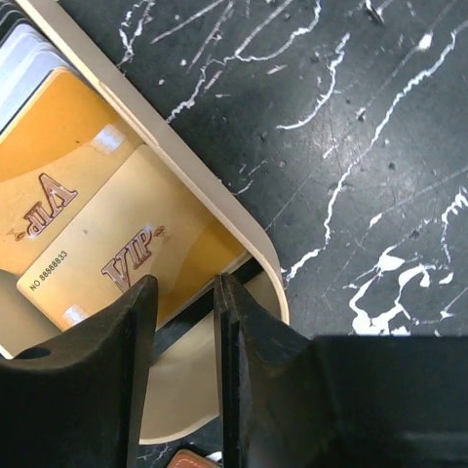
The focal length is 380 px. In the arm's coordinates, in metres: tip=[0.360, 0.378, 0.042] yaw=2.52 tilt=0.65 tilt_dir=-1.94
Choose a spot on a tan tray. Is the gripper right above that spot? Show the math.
Tan tray: at (180, 400)
Where the gripper would land: (185, 280)
Gap right in the picture ~ -0.001 m
Gap up in the picture ~ -0.050 m
Picture right, in the arm's axes = (cos(yaw), sin(yaw)) = (cos(2.52), sin(2.52)) = (-0.813, 0.582)
Picture up, in the arm's axes = (-sin(yaw), cos(yaw)) = (-0.582, -0.813)
Move = gap right * picture right + gap up * picture up = -0.001 * (-0.813, 0.582) + (-0.050) * (-0.582, -0.813) = (0.030, 0.040) m
Target = tip + move = (0.360, 0.378) + (0.030, 0.040) = (0.390, 0.418) m
Distance to move = sqrt(0.030**2 + 0.040**2) = 0.050 m
Lined up (within 0.02 m)? 0.050 >= 0.02, so no
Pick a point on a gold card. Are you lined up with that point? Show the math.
Gold card: at (67, 140)
Where the gripper would land: (185, 280)
Gap right in the picture ~ -0.039 m
Gap up in the picture ~ 0.053 m
Picture right, in the arm's axes = (cos(yaw), sin(yaw)) = (cos(2.52), sin(2.52)) = (-0.813, 0.582)
Picture up, in the arm's axes = (-sin(yaw), cos(yaw)) = (-0.582, -0.813)
Move = gap right * picture right + gap up * picture up = -0.039 * (-0.813, 0.582) + 0.053 * (-0.582, -0.813) = (0.001, -0.066) m
Target = tip + move = (0.360, 0.378) + (0.001, -0.066) = (0.361, 0.312) m
Distance to move = sqrt(0.001**2 + (-0.066)**2) = 0.066 m
Lined up (within 0.02 m)? 0.066 >= 0.02, so no
